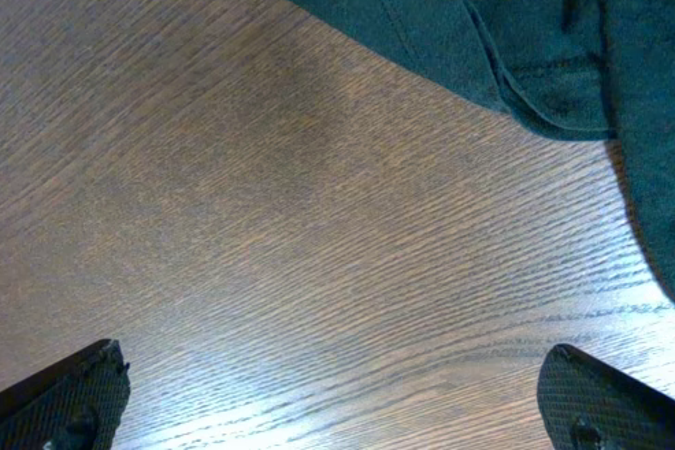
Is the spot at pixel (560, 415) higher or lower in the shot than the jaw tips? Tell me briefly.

In the shot, the spot at pixel (560, 415) appears lower than the jaw tips.

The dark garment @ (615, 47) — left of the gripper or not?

No

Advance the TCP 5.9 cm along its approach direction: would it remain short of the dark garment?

Yes

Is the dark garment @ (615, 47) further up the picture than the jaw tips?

Yes.

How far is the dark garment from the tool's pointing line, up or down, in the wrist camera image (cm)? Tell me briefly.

5.7 cm up.

